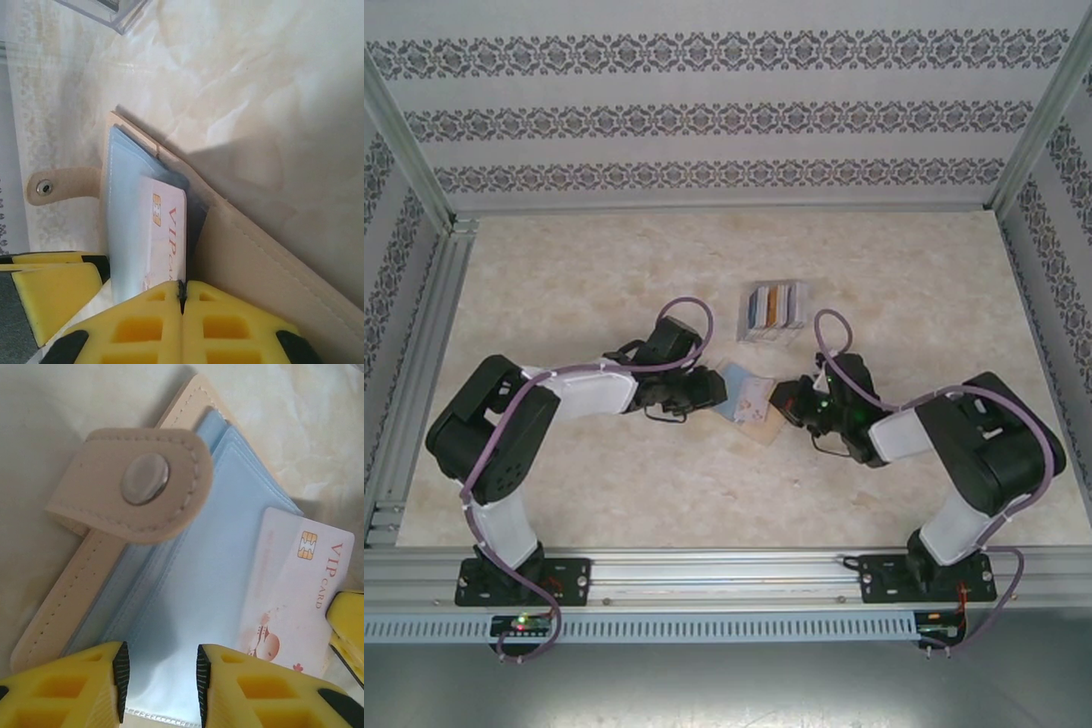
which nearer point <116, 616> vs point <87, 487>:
Point <87, 487>
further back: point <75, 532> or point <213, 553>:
Point <213, 553>
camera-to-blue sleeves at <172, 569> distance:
10cm
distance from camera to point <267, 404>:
12cm
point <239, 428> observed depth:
12cm
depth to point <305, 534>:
13cm
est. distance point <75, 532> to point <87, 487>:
2cm
